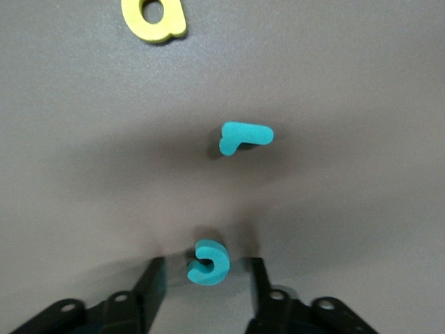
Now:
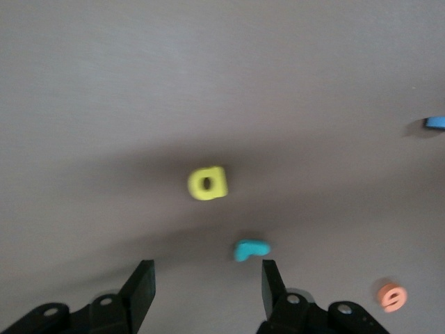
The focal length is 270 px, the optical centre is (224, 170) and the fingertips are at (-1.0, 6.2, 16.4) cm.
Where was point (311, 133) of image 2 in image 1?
out of view
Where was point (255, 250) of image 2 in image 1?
[250, 134]
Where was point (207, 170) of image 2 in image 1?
out of view
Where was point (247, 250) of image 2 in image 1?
[236, 135]
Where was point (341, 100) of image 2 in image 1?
out of view
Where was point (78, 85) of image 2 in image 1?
out of view
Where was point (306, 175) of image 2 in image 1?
out of view
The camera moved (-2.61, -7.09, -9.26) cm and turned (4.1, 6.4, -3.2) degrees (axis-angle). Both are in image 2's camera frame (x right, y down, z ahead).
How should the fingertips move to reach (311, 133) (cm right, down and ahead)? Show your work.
Same point in image 1: out of view, so can't triangulate
Estimated depth: about 22.0 cm
Right of the camera = (x - centre x) * depth / focal length = (311 - 224) * 22.0 / 270 = 7.1 cm
Down from the camera = (y - centre y) * depth / focal length = (133 - 170) * 22.0 / 270 = -3.0 cm
Offset = (right, down, depth) - fingertips = (7.1, -3.0, 22.0) - (-1.0, 6.2, 16.4) = (8.1, -9.2, 5.6) cm
Would the fingertips close on that exact spot? no
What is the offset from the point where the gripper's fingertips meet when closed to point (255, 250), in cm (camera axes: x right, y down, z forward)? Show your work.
Same point in image 1: (250, 134)
Lens distortion: small
With the camera's turn undone = (250, 134) rotated by (-4.1, -6.4, 3.2) degrees = (221, 154)
Parallax in y = 154 - 250 = -96 px
Pixels from centre = 154 - 170 = -16 px
Depth = (focal length * move down - pixels from centre * move ahead) / parallax = (270 * (-7.09) - (-16) * (-9.26)) / (-96) = (-1914.3 - 148.16) / (-96) = -2062.46 / (-96) = 21.5 cm
Right of the camera = (x - centre x) * depth / focal length = (255 - 224) * 21.5 / 270 = 2.5 cm
Down from the camera = (y - centre y) * depth / focal length = (250 - 170) * 21.5 / 270 = 6.4 cm
Offset = (right, down, depth) - fingertips = (2.5, 6.4, 21.5) - (-1.0, 6.2, 16.4) = (3.5, 0.2, 5.1) cm
Would the fingertips close on that exact spot? no
